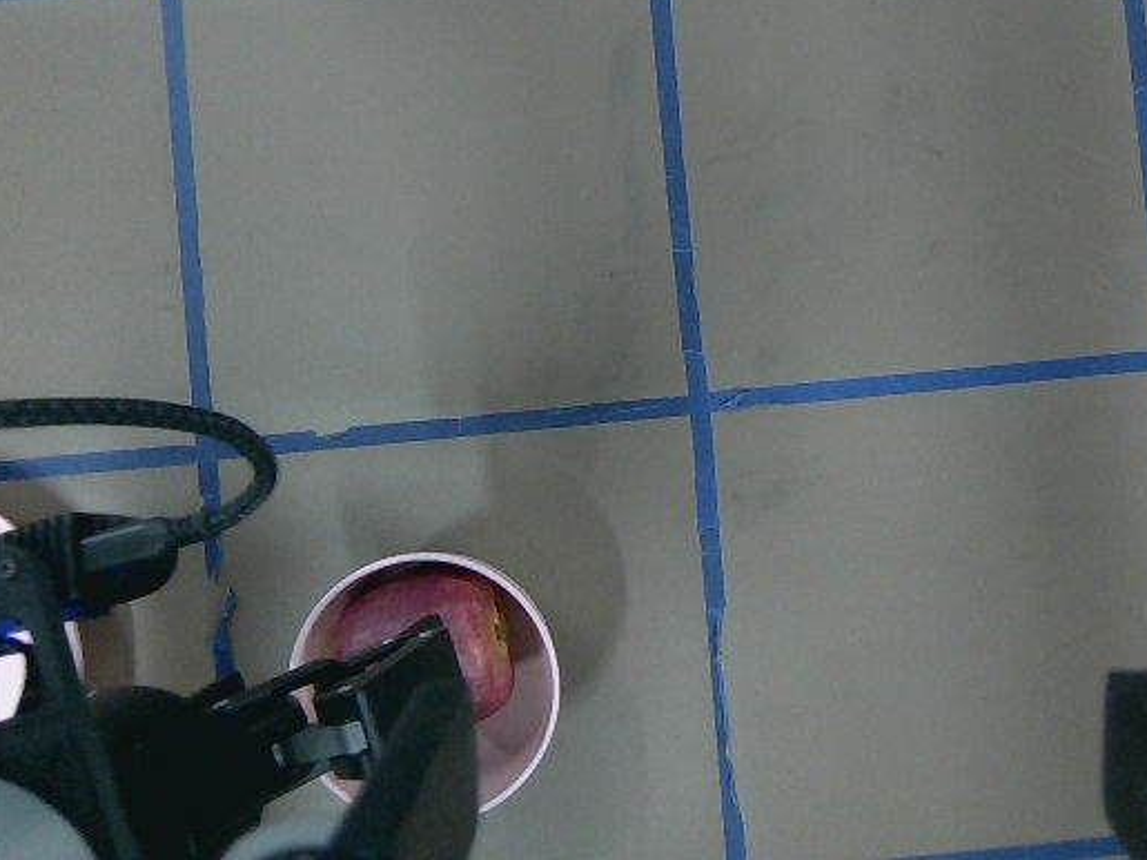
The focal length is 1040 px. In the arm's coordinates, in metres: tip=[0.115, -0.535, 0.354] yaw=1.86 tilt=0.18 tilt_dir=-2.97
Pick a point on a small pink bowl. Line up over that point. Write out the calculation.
Small pink bowl: pixel (515, 736)
Spot straight below the gripper: (724, 499)
Gap right in the image ≈ -0.101 m
Gap up in the image ≈ -0.107 m
Image right, in the arm's axes = (cos(yaw), sin(yaw)) = (cos(1.86), sin(1.86)) = (-0.285, 0.958)
Image up, in the arm's axes = (-sin(yaw), cos(yaw)) = (-0.958, -0.285)
Move = gap right * image right + gap up * image up = -0.101 * (-0.285, 0.958) + (-0.107) * (-0.958, -0.285) = (0.131, -0.066) m
Goal = tip + move = (0.115, -0.535) + (0.131, -0.066) = (0.246, -0.601) m
Distance to move = sqrt(0.131^2 + (-0.066)^2) = 0.147 m
Lined up already (within 0.02 m)? 0.147 >= 0.02, so no
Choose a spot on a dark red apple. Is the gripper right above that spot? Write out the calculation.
Dark red apple: pixel (462, 598)
Spot straight below the gripper: (724, 499)
Gap right in the image ≈ -0.121 m
Gap up in the image ≈ -0.039 m
Image right, in the arm's axes = (cos(yaw), sin(yaw)) = (cos(1.86), sin(1.86)) = (-0.285, 0.958)
Image up, in the arm's axes = (-sin(yaw), cos(yaw)) = (-0.958, -0.285)
Move = gap right * image right + gap up * image up = -0.121 * (-0.285, 0.958) + (-0.039) * (-0.958, -0.285) = (0.072, -0.105) m
Goal = tip + move = (0.115, -0.535) + (0.072, -0.105) = (0.187, -0.640) m
Distance to move = sqrt(0.072^2 + (-0.105)^2) = 0.127 m
Lined up (within 0.02 m)? 0.127 >= 0.02, so no
